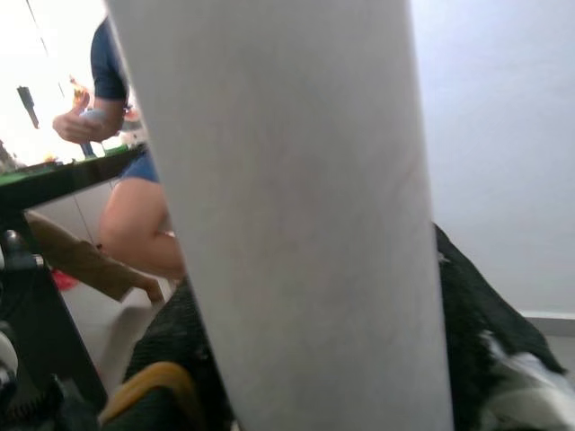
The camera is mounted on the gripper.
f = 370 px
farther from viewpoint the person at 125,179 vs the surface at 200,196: the person at 125,179
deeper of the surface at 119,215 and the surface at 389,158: the surface at 119,215
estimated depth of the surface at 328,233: 63 mm
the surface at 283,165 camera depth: 59 mm
